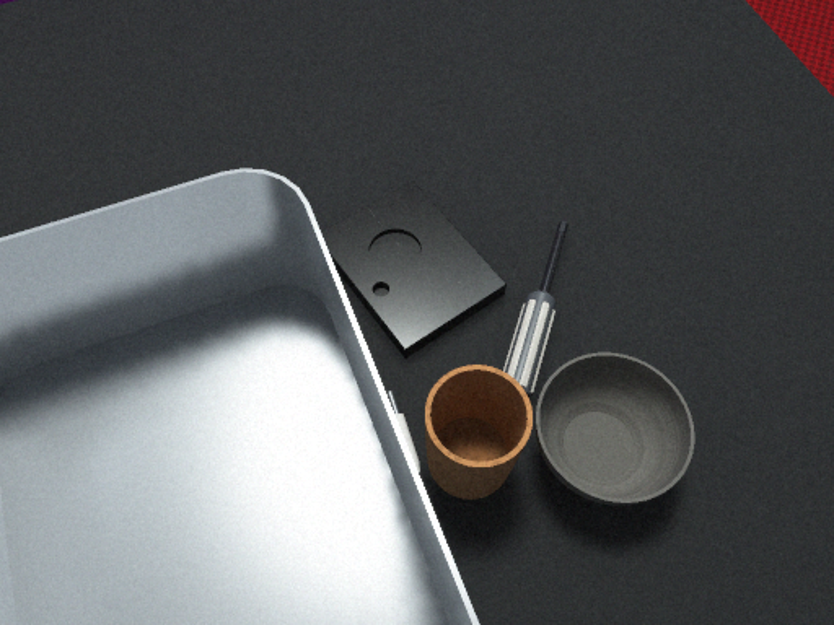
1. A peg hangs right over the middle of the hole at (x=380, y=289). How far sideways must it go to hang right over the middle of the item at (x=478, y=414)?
12.9 cm
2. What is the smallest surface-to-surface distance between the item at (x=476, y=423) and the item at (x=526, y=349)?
1.8 cm
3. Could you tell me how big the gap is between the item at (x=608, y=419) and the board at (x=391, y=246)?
8.0 cm
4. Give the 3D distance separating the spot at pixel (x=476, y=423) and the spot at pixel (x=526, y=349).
5.9 cm
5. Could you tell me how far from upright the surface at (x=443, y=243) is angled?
90 deg
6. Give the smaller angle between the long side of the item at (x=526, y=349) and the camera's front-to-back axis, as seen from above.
19 deg
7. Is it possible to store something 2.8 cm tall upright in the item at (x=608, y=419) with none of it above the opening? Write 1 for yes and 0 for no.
1
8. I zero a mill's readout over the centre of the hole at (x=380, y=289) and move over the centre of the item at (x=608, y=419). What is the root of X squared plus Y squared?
17.7 cm
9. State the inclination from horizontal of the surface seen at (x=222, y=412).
0 deg
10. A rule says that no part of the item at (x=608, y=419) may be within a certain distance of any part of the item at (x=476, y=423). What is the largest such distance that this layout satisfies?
0.8 cm
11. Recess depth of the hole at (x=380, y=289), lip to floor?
0.9 cm
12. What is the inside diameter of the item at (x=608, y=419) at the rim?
8.7 cm
